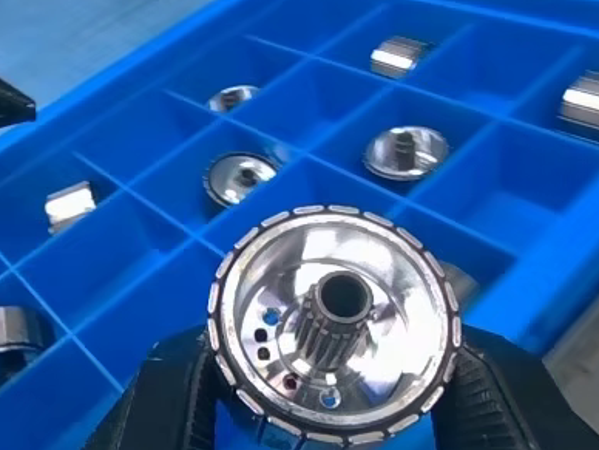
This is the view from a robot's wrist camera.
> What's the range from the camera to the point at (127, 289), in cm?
21.4 centimeters
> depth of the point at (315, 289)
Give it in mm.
87 millimeters
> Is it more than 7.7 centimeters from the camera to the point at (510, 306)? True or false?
true
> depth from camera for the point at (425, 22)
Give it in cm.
30.8 centimeters
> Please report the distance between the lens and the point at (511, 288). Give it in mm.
173 millimeters
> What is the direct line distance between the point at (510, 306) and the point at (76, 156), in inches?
8.3 inches
